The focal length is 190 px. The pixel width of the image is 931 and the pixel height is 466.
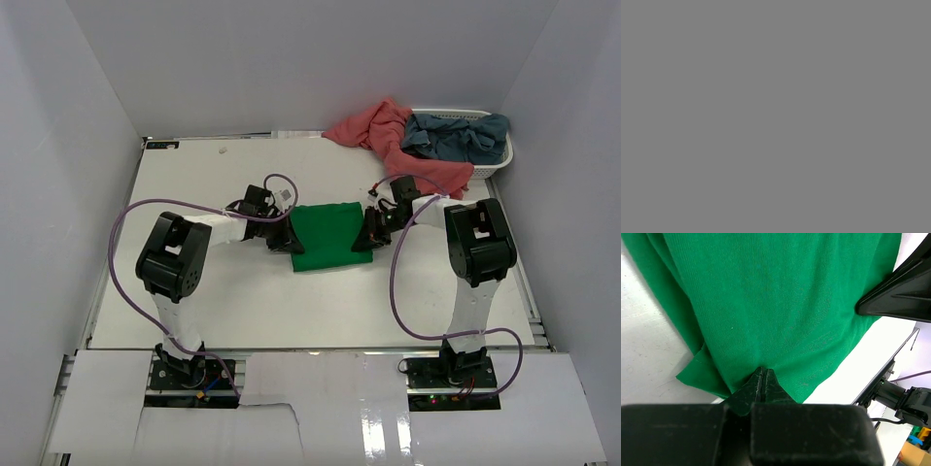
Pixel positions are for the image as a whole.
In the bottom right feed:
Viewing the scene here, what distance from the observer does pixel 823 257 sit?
0.461 feet

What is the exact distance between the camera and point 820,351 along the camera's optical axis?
0.641 feet

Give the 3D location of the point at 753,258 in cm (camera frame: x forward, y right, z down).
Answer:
(10.5, -1.0, -5.1)

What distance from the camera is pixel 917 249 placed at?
0.192 metres

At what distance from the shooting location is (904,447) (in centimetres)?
241.9

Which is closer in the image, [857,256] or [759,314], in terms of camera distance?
[759,314]

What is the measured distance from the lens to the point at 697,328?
0.348 ft

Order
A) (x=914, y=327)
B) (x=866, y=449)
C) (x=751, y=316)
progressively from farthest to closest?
(x=914, y=327), (x=751, y=316), (x=866, y=449)

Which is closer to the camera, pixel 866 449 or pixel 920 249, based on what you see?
pixel 866 449

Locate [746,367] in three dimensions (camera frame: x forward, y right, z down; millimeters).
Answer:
(133, -18, 11)

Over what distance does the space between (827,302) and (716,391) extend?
0.118m

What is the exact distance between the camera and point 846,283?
0.182m

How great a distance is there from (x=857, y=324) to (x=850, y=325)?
0.013 m

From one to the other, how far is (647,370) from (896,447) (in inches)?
113.51

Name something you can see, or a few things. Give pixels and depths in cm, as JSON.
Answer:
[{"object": "bright green t-shirt", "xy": [781, 306], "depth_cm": 13.5}]

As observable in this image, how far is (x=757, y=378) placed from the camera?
0.118m

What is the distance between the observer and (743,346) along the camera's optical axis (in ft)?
0.405

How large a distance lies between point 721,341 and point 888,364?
55.2 cm
